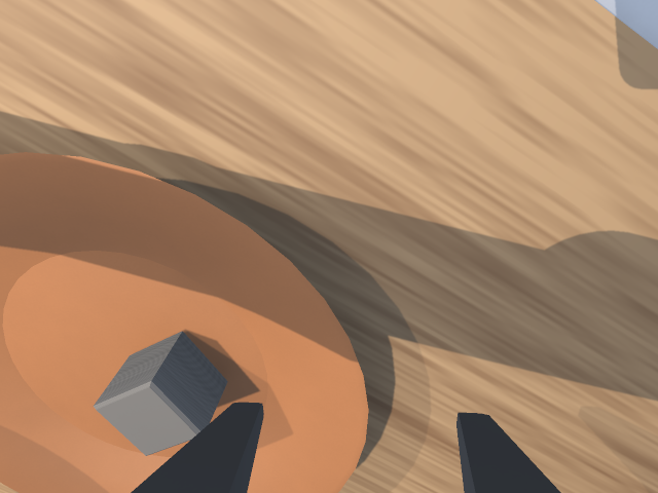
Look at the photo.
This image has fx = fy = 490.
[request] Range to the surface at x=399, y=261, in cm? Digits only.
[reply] 18.9
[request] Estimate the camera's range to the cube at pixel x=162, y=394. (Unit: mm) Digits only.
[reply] 192
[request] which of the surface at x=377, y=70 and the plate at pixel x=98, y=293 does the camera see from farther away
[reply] plate at pixel x=98, y=293
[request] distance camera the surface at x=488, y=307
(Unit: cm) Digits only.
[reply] 19.4
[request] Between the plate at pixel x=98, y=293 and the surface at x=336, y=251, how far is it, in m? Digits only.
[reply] 0.106
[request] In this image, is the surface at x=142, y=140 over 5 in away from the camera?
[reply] Yes.
